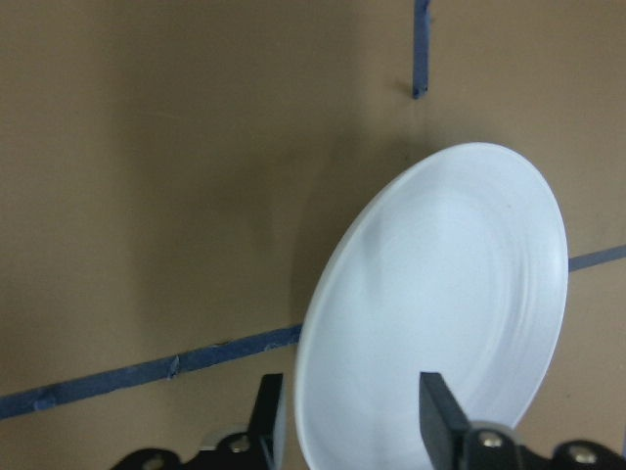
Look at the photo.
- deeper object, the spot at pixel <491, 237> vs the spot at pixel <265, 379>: The spot at pixel <491, 237>
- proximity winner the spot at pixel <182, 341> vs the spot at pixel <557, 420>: The spot at pixel <182, 341>
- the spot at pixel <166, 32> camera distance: 19.3 cm
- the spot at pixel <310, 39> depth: 22.0 cm
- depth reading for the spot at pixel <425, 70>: 25.2 cm
